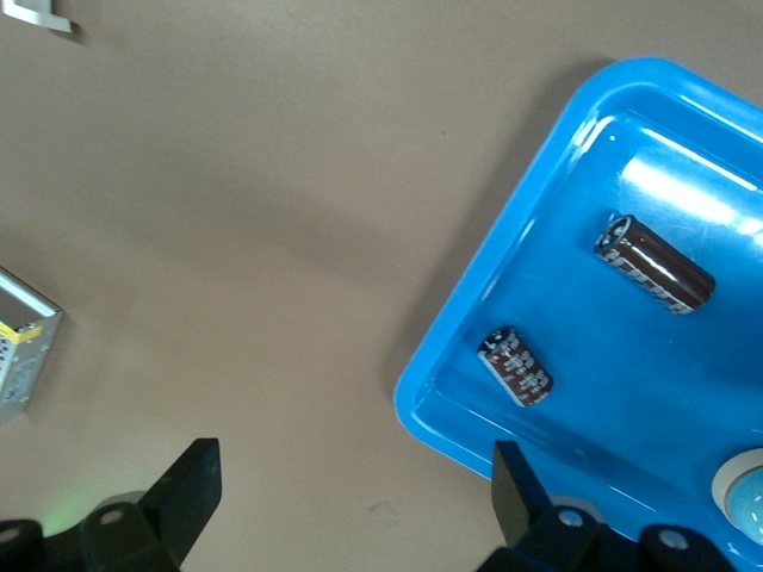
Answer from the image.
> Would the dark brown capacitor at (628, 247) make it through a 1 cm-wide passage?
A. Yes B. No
B
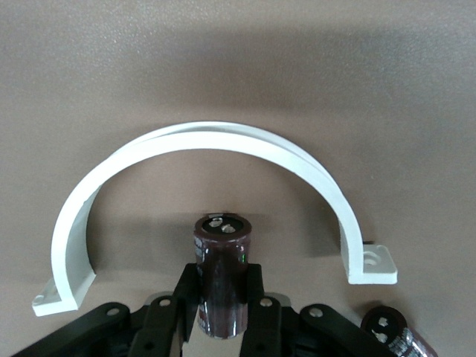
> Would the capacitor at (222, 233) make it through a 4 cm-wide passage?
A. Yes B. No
A
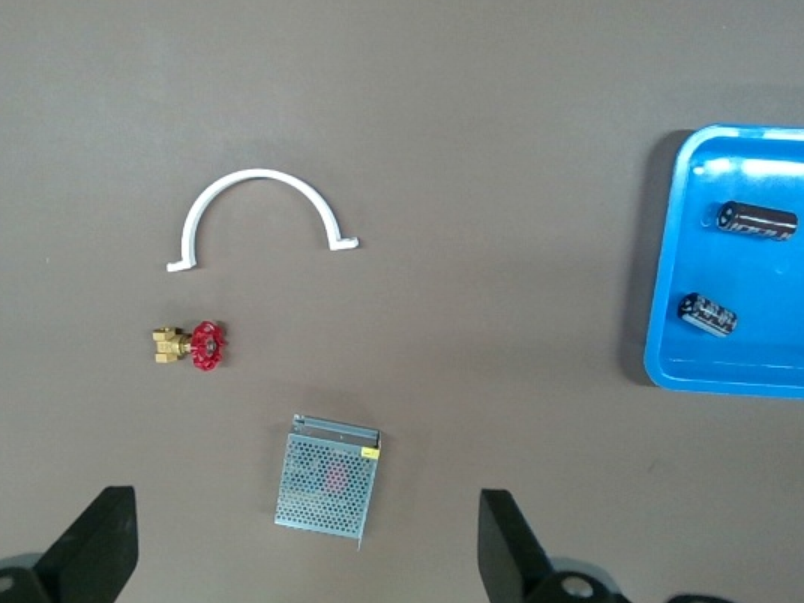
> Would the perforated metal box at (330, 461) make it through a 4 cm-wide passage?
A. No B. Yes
A
